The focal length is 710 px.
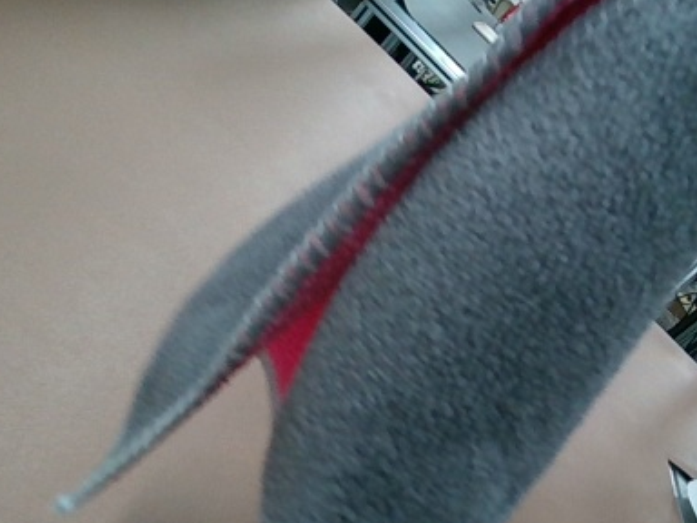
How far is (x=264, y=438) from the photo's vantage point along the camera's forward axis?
41.5 cm

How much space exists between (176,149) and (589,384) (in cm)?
52.6

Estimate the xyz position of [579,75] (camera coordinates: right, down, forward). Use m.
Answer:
(0.035, -0.028, 0.105)

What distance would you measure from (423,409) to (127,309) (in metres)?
0.338

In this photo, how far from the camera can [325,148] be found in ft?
2.699

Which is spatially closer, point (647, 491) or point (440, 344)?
point (440, 344)

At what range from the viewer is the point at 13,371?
13.58 inches

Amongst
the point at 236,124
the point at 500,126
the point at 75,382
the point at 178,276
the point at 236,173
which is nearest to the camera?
the point at 500,126

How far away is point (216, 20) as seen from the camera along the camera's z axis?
0.884 m

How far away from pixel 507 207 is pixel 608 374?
0.033 meters

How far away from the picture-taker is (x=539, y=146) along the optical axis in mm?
106

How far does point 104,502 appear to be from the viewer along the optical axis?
32.2cm

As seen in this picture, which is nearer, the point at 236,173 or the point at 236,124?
the point at 236,173

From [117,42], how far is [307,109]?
255mm

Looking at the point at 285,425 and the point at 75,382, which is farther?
the point at 75,382

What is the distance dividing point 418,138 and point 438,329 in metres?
0.031

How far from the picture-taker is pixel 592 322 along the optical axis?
0.109 metres

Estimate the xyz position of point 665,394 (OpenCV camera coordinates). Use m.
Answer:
(0.504, 0.211, 1.054)

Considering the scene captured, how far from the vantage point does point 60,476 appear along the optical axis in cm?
31.8

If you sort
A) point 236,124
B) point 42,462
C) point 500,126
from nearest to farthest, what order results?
point 500,126 → point 42,462 → point 236,124

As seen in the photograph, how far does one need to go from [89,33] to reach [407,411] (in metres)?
0.614

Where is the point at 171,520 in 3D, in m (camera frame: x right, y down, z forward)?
(-0.083, 0.122, 0.335)

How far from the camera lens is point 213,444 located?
38.7 cm
